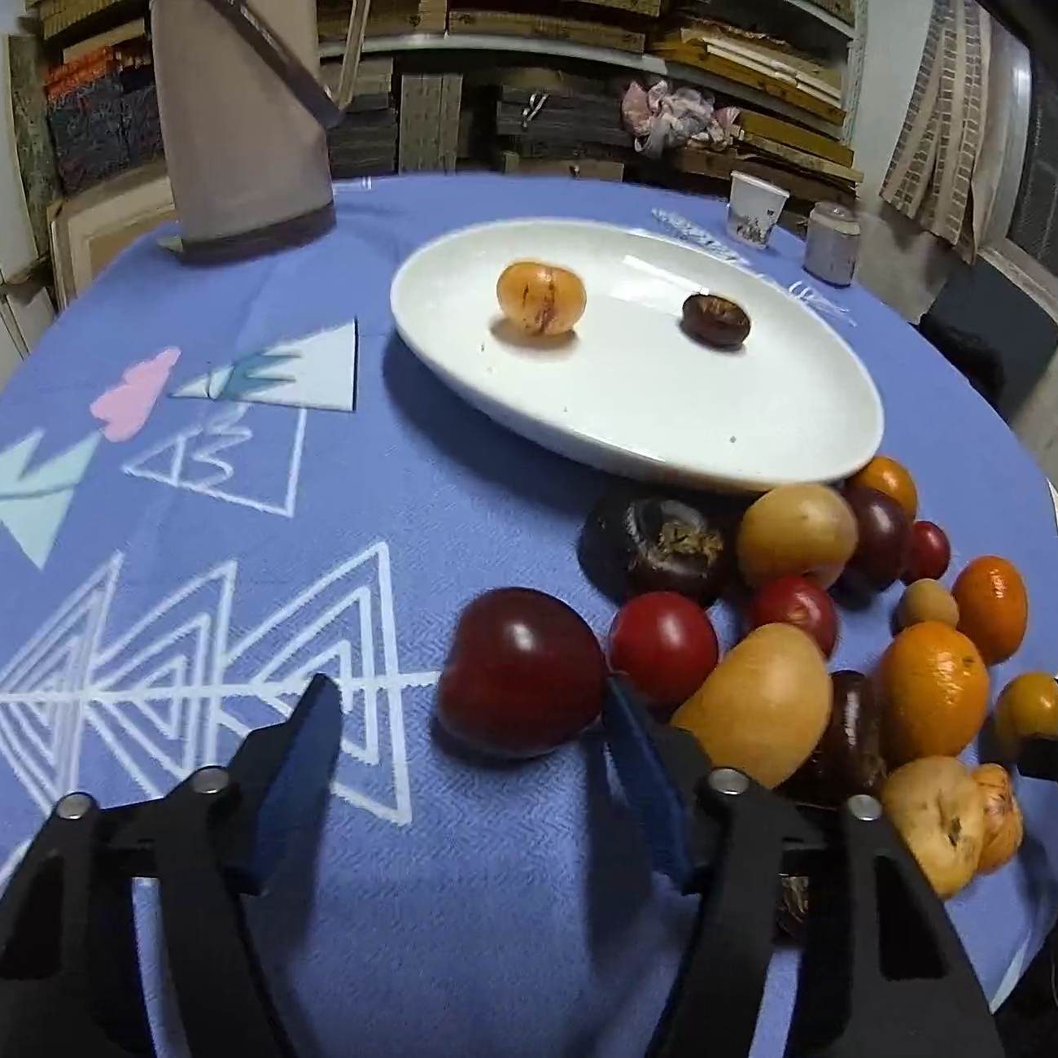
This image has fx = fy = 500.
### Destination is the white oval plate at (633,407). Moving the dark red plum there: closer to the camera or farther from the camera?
farther

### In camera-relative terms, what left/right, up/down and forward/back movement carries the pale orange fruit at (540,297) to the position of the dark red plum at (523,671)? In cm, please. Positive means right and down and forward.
[-2.0, 14.1, -10.2]

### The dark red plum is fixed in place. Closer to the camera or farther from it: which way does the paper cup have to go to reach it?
closer

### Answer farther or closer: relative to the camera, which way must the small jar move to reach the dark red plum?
closer

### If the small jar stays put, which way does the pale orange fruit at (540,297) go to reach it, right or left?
right

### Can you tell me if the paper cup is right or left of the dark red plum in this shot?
right

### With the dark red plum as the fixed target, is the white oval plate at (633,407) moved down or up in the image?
down

